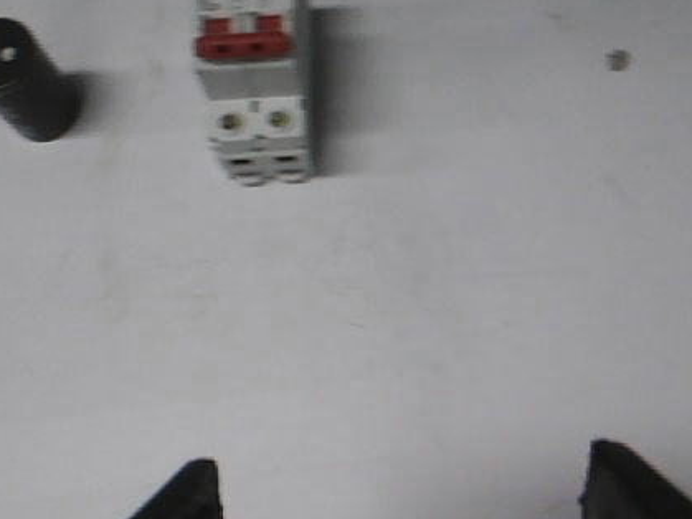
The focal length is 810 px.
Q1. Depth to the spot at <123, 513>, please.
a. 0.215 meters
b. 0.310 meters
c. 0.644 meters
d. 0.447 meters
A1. b

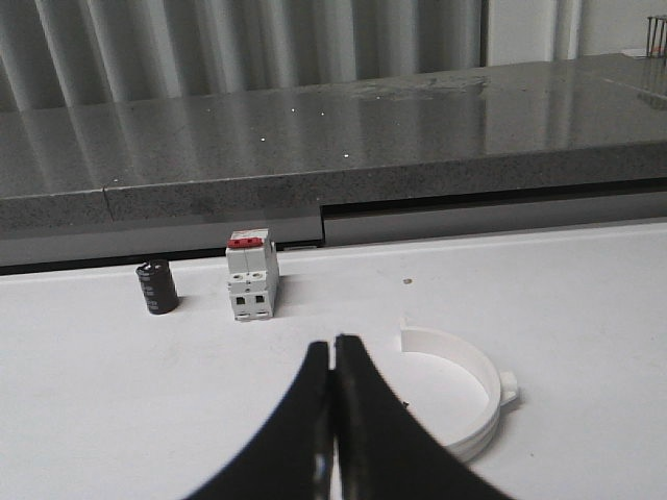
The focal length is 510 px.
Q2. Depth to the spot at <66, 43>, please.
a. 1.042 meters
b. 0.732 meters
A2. a

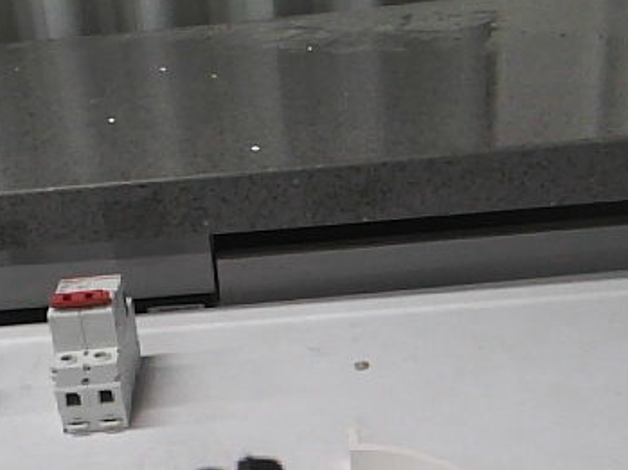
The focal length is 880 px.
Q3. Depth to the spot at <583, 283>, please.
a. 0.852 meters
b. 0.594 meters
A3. b

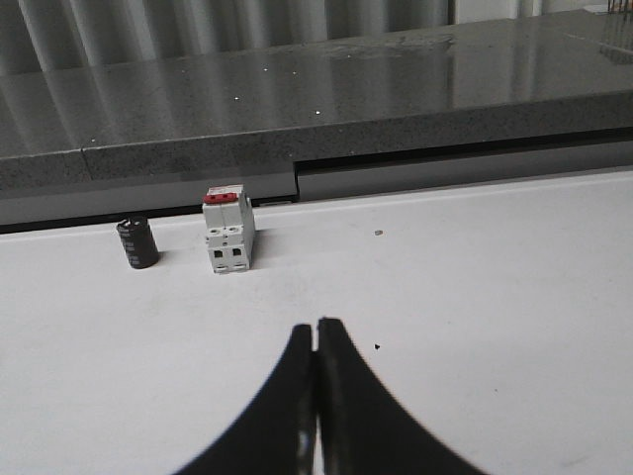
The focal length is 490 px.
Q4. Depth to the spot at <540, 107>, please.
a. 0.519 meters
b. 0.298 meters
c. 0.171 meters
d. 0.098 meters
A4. a

